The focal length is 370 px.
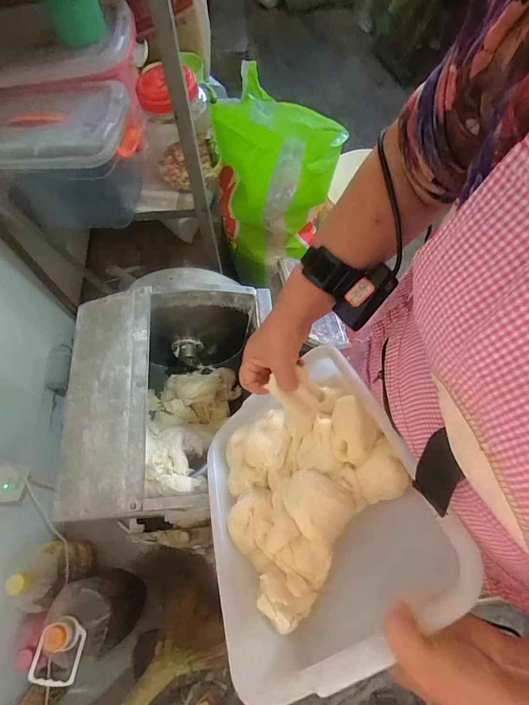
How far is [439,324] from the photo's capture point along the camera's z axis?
0.751 ft

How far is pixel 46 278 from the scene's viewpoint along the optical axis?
1.040m

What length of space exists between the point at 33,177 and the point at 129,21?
403 millimetres

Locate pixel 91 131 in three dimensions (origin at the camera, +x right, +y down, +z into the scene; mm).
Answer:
(-317, -406, 662)

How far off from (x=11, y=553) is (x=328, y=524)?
85.1 centimetres

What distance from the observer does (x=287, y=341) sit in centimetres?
40.6

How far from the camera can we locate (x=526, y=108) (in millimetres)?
166

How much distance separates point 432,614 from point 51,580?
89.5 centimetres

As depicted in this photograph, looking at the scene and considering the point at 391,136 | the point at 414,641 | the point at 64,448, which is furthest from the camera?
the point at 64,448

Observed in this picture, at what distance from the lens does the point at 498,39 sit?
0.182 metres

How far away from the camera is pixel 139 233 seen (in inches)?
50.01

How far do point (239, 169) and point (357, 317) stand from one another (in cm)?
63.9

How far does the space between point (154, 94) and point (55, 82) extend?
8.84 inches

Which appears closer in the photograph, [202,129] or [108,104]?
[108,104]

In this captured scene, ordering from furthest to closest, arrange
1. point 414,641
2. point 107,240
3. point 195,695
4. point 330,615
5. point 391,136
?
point 107,240, point 195,695, point 330,615, point 391,136, point 414,641

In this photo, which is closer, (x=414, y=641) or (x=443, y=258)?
(x=443, y=258)

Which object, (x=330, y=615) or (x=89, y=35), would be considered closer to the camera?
(x=330, y=615)

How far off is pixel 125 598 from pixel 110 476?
526mm

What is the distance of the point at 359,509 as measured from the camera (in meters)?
0.458

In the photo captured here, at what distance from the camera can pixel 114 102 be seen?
0.733 m

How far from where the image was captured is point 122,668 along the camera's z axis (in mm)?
1023

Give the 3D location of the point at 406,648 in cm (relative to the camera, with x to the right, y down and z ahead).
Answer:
(10.4, 21.6, 28.2)

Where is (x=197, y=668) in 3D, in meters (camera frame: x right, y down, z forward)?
(-0.153, 0.716, 0.867)
